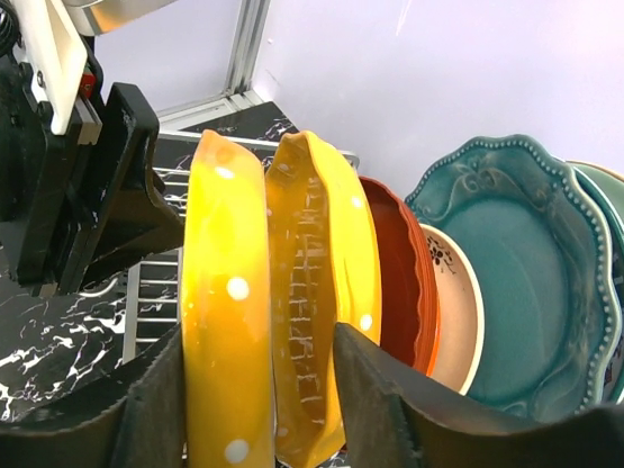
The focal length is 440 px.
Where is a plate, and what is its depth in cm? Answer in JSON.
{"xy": [225, 263], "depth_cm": 12.3}
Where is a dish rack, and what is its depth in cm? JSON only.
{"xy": [153, 280], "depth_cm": 54.5}
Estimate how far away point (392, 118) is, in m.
0.587
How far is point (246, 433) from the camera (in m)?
0.124
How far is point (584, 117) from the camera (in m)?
0.417
